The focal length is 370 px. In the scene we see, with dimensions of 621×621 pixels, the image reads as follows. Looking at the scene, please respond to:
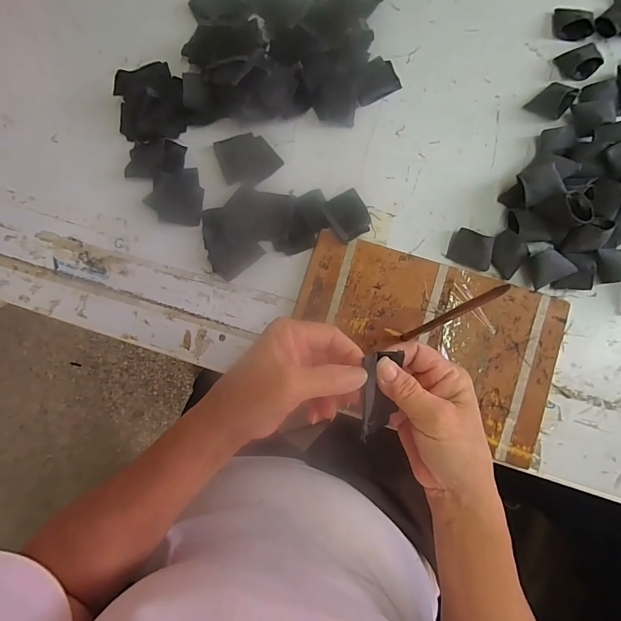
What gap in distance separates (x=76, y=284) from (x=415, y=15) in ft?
1.698

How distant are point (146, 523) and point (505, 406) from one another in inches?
13.32

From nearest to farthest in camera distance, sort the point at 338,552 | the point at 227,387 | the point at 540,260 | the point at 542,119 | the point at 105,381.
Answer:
the point at 227,387, the point at 338,552, the point at 540,260, the point at 542,119, the point at 105,381

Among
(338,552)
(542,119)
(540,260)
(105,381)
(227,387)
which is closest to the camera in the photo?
(227,387)

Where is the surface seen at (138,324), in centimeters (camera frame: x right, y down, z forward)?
(-19.5, 1.6, 42.0)

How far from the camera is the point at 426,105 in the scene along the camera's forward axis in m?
0.439

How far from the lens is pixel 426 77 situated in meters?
0.442

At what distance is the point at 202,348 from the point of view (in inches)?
16.29

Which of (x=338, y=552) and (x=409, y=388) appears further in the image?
(x=338, y=552)

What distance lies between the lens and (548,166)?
0.378 metres

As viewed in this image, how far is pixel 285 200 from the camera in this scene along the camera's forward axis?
0.428m

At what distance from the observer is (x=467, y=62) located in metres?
0.442

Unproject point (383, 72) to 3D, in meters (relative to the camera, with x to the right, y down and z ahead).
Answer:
(0.086, -0.282, 0.439)

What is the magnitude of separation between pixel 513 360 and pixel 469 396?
159 millimetres

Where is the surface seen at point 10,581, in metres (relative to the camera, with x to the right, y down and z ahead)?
(-0.171, 0.154, 0.211)

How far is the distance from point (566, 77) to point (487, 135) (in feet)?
0.365

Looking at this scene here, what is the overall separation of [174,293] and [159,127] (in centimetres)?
19.7

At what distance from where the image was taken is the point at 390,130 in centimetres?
43.7

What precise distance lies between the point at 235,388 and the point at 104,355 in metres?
1.162

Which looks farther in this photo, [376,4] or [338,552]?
[376,4]

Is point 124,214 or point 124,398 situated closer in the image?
point 124,214

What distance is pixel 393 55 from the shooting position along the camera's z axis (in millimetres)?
444

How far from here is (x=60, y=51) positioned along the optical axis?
475mm
